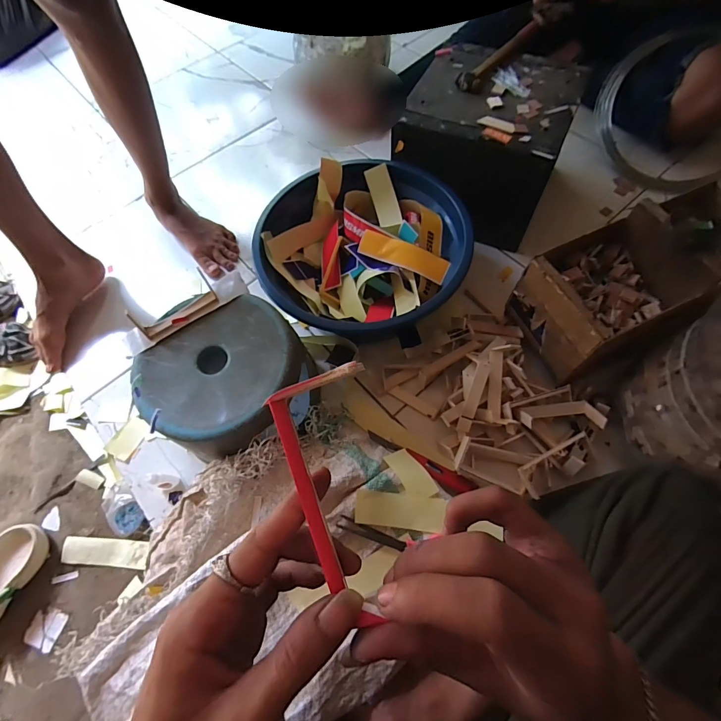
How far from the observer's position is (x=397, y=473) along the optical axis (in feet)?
1.773

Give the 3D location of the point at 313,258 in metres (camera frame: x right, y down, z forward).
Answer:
(-0.090, -0.194, 0.735)

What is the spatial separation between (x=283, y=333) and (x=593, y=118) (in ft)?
2.668

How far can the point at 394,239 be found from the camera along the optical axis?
0.654m

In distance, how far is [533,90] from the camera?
2.132ft

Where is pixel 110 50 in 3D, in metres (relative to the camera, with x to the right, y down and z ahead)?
(-0.337, -0.418, 0.519)

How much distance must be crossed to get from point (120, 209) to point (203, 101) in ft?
1.200

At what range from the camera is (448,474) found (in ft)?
1.890

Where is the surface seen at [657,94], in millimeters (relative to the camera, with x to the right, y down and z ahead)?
(570, -510, 738)

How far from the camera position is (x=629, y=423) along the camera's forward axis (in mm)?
556

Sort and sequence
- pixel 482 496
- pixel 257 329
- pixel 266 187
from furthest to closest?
1. pixel 266 187
2. pixel 257 329
3. pixel 482 496

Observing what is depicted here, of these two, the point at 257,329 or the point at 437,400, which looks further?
the point at 437,400

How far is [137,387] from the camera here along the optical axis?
0.521 m

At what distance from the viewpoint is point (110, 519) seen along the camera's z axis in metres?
0.683

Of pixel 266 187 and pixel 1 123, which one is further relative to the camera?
pixel 1 123

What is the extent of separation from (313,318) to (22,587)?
0.683 meters

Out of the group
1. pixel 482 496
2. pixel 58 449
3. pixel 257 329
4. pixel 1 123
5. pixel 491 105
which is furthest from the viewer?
pixel 1 123

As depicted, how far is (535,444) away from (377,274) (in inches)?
14.50

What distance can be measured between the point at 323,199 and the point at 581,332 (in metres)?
0.485

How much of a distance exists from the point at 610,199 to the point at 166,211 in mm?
894

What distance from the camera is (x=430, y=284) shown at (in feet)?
2.125

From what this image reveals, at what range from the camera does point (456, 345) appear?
0.664m
